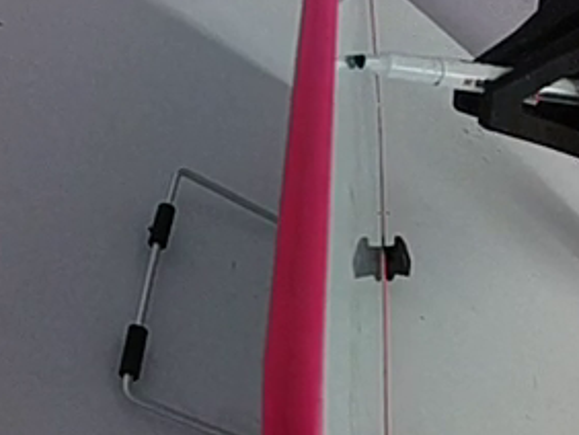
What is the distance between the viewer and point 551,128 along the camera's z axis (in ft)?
0.766

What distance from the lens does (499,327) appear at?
1.656 ft

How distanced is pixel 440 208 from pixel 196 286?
24.4 cm

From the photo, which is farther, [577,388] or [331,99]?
[577,388]

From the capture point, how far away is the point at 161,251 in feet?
1.292

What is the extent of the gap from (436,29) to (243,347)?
0.515 m

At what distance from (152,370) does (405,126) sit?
0.345m

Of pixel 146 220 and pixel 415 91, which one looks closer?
pixel 146 220

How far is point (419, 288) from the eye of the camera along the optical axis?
486 millimetres

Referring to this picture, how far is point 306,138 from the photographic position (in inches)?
3.38

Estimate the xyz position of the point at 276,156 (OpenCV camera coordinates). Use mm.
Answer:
(-9, -42, 490)

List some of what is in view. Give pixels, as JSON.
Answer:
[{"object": "wire stand", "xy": [134, 351]}]

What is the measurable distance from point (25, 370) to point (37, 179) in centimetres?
11.7

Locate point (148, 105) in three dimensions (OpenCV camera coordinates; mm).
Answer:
(-95, -75, 459)

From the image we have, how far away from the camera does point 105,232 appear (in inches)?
15.07

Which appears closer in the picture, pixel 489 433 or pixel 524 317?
pixel 489 433

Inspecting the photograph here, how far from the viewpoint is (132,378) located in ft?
1.098

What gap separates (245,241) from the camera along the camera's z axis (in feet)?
1.413
